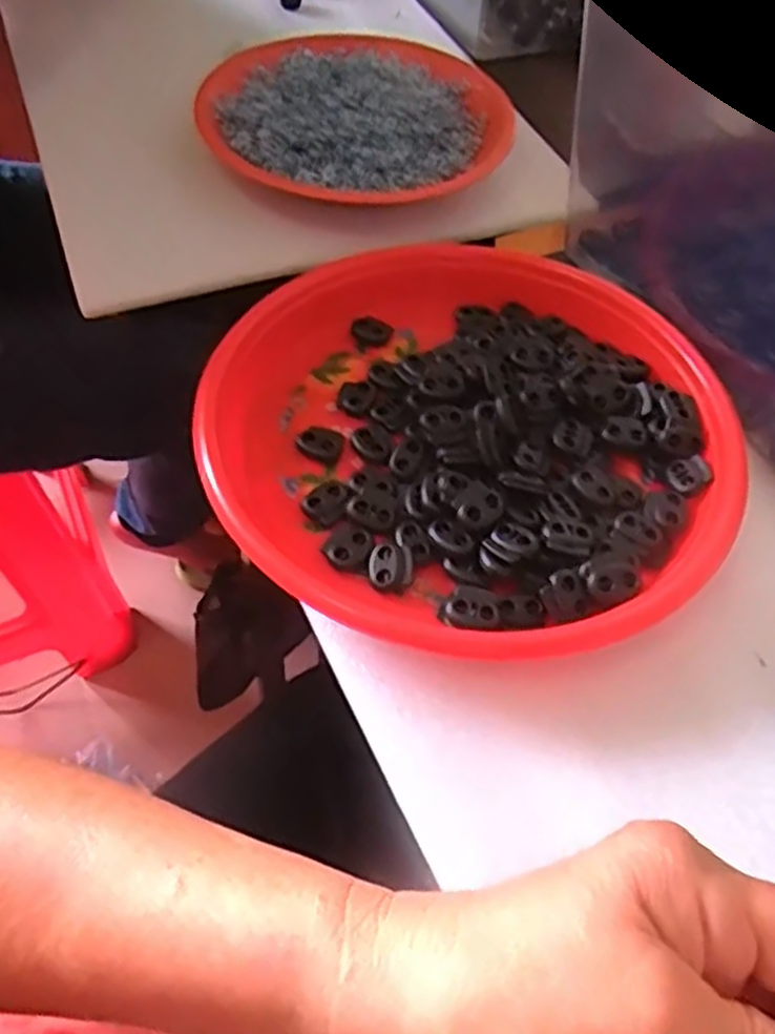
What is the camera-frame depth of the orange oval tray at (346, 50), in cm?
49.5
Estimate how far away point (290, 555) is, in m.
0.358
